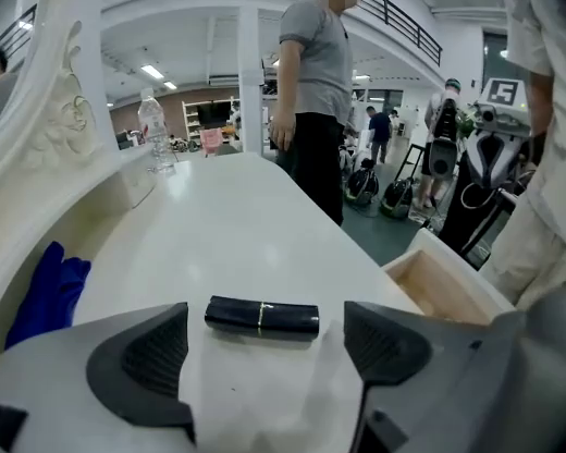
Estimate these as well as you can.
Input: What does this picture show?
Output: A gripper's view of a white table with a black object lying on it, in a large indoor workspace where several people are standing.
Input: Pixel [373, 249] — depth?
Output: About 131.6 centimeters.
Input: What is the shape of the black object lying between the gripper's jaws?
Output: It is a long, slightly flattened tube shape.
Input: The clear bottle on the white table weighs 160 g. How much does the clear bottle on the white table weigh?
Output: The clear bottle weighs 160 g.
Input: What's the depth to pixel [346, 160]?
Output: I'd say 261.7 centimeters.
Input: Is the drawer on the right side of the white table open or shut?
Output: Open
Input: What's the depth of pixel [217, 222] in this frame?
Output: The camera is 20.4 centimeters from pixel [217, 222].
